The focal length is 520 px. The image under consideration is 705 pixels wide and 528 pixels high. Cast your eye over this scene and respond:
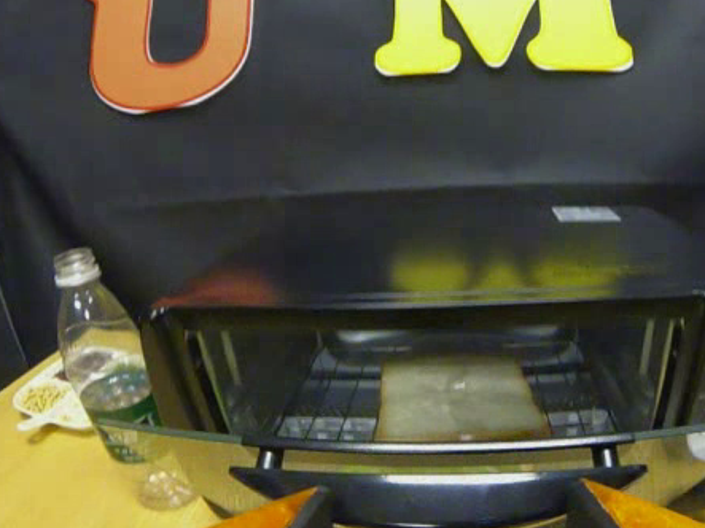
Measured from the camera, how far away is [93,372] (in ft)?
0.910

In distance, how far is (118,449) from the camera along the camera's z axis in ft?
0.969

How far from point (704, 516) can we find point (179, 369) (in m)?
0.317

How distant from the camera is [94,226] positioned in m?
0.695

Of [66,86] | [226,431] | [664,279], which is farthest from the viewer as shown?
[66,86]

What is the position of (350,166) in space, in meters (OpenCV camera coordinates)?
(-0.005, -0.138, 0.626)

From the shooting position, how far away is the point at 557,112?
556 millimetres

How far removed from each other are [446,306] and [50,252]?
0.752 m

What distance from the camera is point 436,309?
0.193 m

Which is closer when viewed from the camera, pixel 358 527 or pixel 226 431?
pixel 358 527

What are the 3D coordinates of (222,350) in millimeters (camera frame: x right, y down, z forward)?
(-70, 50, 258)

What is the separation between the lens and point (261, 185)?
65.0 cm

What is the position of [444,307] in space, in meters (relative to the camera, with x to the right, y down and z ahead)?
(0.035, 0.019, 0.193)

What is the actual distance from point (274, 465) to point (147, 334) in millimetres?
112

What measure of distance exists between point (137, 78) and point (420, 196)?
0.443 meters

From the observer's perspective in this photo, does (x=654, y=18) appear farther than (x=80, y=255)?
Yes

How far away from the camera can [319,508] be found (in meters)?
0.130

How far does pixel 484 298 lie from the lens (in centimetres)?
19.7

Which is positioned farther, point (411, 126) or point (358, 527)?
point (411, 126)

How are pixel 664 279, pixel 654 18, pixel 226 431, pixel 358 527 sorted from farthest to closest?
pixel 654 18 > pixel 226 431 > pixel 664 279 > pixel 358 527

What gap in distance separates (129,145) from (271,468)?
2.090 ft

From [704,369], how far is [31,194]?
87.2 cm

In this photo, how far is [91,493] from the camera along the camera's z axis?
1.064ft
